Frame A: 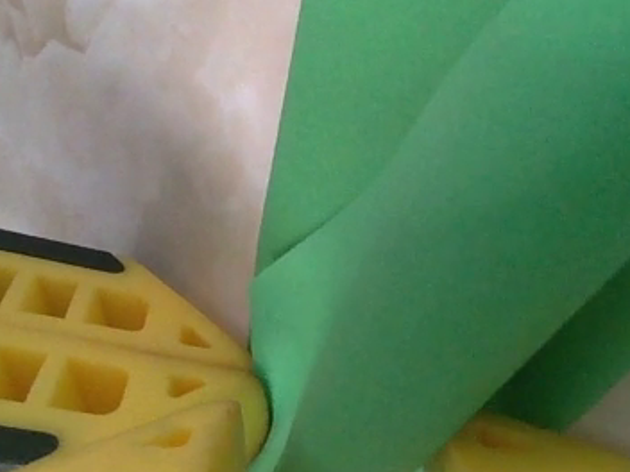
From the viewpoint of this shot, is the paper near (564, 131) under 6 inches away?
yes

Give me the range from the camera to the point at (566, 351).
about 3.3 inches

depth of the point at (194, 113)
about 5.2 inches

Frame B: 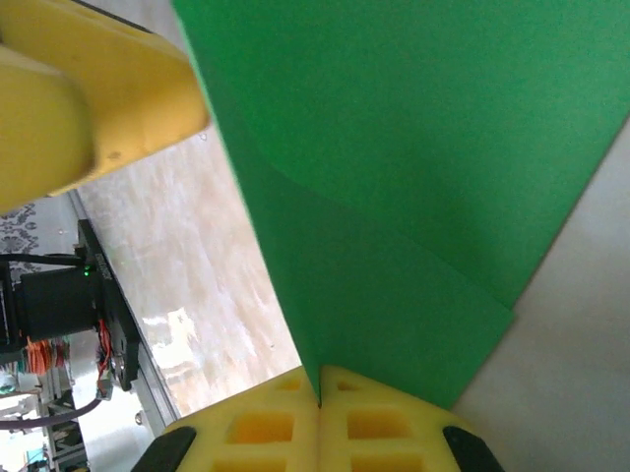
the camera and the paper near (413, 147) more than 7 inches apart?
no

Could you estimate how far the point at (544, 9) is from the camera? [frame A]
about 2.5 inches

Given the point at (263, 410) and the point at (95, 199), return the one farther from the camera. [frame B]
the point at (95, 199)

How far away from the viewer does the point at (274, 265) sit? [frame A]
about 4.6 inches

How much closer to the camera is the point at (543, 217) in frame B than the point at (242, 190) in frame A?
2.4 inches

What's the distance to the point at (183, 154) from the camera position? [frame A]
about 5.4 inches

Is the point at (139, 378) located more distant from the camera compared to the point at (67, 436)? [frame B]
no

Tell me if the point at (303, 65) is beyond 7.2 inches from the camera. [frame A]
no

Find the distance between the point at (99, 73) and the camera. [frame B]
about 3.7 inches

